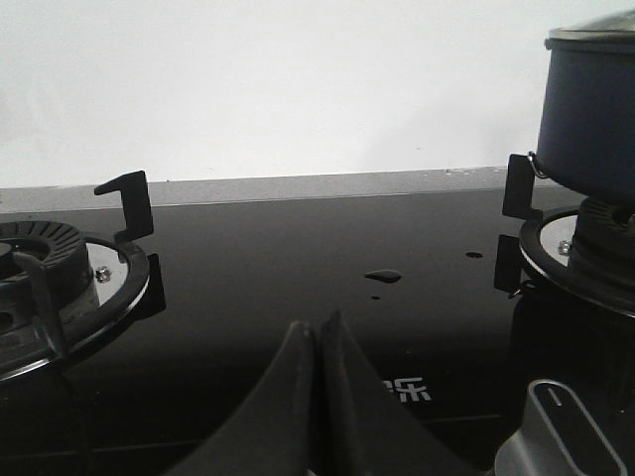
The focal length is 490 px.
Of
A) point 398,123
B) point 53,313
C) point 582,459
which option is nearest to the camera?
point 582,459

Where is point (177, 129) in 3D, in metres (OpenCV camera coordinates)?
(-0.156, -0.096, 0.538)

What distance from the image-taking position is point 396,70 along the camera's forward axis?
1.766 ft

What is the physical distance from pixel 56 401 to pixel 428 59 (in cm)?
46.9

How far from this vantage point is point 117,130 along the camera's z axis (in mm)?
532

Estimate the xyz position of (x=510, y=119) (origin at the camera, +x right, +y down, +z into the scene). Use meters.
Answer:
(0.224, -0.113, 0.570)

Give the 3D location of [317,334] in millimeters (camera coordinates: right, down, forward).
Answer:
(0, 68, 277)

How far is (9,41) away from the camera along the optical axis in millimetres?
487

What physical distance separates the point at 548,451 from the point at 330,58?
0.433 m

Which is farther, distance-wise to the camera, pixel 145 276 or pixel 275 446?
pixel 145 276

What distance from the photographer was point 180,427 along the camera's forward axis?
0.214 m

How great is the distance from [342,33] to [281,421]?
0.505 m

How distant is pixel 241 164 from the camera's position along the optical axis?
56.1 cm

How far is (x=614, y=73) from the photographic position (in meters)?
0.260

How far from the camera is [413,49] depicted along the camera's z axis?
1.743 ft

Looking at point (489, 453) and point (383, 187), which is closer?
point (489, 453)

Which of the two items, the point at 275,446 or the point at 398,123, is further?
the point at 398,123

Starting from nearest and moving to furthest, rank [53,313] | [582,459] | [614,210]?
[582,459] → [53,313] → [614,210]

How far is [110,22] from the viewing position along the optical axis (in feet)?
1.614

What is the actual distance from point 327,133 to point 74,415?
401 mm

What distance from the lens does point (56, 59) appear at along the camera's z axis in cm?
49.9

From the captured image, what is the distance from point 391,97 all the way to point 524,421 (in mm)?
406

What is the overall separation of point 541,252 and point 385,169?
268mm
